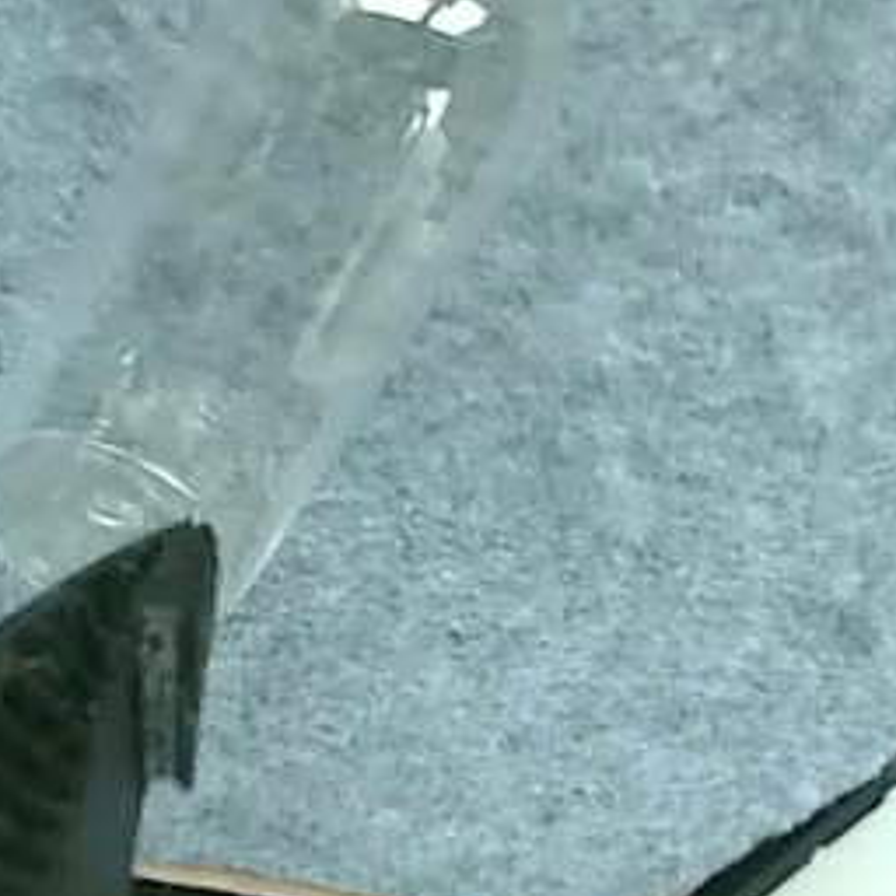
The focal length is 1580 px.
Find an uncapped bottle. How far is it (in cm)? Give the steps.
Position in the image: (306, 218)
Edges: (159, 110), (443, 275)
Apparent size = √((443 − 159)² + (275 − 110)²) = 328 px
Actual size ≈ 4.5 cm
Depth = focal length × actual size ÷ apparent size = 1580 × 4.5 ÷ 328 = 21.7 cm
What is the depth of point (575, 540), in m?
0.23
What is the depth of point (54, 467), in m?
0.23
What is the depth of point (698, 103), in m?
0.21
